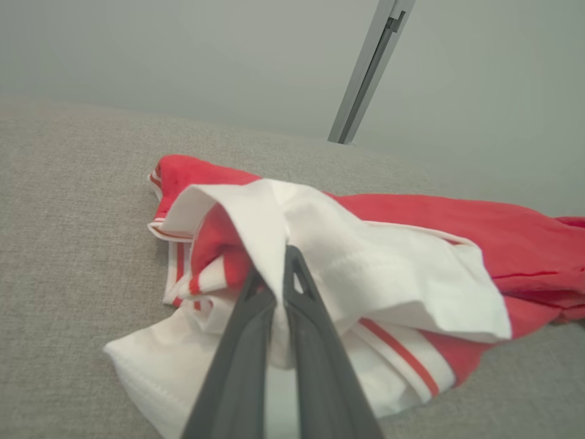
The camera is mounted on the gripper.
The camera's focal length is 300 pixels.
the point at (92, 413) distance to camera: 99mm
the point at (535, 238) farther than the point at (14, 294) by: 77mm
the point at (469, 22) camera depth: 580mm
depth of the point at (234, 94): 585mm
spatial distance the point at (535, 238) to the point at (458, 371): 138mm
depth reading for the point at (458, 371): 114mm
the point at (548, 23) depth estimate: 599mm
